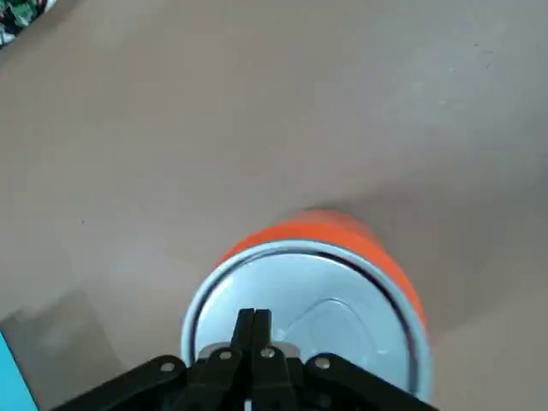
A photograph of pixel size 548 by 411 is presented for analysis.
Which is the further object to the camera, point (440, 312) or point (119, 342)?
point (119, 342)

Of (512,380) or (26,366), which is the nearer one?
(512,380)

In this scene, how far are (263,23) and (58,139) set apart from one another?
13.14 inches

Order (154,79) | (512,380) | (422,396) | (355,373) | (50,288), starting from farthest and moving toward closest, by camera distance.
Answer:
(50,288), (154,79), (512,380), (422,396), (355,373)

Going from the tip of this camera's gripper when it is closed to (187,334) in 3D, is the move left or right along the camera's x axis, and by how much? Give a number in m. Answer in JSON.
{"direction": "left", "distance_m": 0.051}

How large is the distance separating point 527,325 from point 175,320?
1.405 ft

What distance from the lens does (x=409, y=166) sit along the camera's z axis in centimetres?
38.7

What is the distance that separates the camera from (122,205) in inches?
18.17

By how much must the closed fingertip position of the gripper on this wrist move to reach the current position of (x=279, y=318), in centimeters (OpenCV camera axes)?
(1.1, 1.7, 5.7)

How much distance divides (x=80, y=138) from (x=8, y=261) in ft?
0.738

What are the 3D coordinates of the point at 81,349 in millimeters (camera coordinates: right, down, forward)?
(-284, 210, 482)

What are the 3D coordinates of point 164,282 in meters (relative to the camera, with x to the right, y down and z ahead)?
(-0.151, 0.103, 0.453)

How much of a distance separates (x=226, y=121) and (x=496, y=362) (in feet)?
1.415

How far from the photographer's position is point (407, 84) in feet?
1.263

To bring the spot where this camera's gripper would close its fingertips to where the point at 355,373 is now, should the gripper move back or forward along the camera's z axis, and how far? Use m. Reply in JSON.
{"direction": "back", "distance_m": 0.060}

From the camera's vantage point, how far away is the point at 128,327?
466 millimetres

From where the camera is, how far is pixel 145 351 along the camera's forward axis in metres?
0.462

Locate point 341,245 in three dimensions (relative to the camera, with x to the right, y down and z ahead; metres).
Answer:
(0.042, 0.024, 0.211)

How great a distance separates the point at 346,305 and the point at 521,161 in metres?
0.301

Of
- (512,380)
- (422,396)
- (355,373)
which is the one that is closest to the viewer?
(355,373)

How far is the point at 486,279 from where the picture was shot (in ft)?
1.230

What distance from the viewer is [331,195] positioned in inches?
15.98

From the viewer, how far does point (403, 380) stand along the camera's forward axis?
0.639ft

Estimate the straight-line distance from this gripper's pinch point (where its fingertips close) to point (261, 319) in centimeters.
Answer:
2.1

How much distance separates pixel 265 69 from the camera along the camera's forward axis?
417 mm

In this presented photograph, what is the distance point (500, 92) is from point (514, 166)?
0.084 meters

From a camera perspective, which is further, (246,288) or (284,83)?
(284,83)
